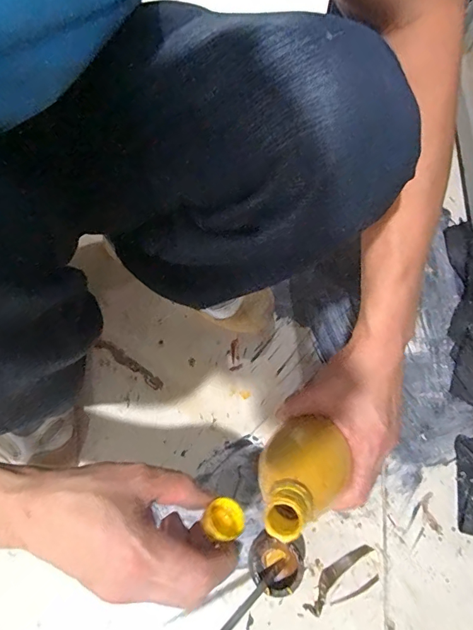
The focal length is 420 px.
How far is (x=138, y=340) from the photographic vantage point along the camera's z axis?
0.593 meters

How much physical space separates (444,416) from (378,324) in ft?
0.925

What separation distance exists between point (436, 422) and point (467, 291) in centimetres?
19.9

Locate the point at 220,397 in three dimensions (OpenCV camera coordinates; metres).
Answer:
(-0.021, 0.110, 0.558)

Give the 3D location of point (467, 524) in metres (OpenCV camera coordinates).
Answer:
(0.272, 0.247, 0.492)

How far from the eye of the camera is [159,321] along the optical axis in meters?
0.603

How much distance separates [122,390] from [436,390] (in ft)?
1.379

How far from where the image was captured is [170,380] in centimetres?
56.8

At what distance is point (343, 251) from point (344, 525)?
369 mm

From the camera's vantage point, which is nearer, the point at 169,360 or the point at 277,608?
the point at 277,608

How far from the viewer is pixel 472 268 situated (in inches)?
24.37

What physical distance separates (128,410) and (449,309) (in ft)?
1.566

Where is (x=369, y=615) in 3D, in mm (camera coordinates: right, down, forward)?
(146, 330, 457)

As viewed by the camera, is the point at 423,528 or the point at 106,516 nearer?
the point at 106,516

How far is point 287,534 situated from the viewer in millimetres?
274

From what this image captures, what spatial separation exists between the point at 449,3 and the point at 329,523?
0.500 meters

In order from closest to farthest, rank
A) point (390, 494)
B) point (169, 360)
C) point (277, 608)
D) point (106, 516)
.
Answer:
point (106, 516) → point (277, 608) → point (390, 494) → point (169, 360)

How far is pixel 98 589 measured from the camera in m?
0.249

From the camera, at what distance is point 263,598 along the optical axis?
0.464 metres

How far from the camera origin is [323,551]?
0.483 metres

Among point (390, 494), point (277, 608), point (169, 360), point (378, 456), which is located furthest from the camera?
point (169, 360)

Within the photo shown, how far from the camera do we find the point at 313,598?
1.511 feet

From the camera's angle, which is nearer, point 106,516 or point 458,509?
point 106,516
